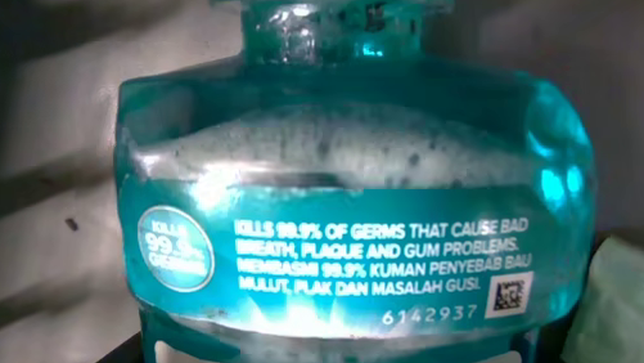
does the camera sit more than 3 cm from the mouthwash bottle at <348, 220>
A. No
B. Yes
B. Yes
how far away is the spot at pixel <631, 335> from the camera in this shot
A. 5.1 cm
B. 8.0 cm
B. 8.0 cm
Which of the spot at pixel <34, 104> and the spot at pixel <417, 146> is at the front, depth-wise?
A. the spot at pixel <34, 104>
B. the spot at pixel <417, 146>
B. the spot at pixel <417, 146>
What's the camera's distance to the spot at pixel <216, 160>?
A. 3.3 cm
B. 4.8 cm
B. 4.8 cm
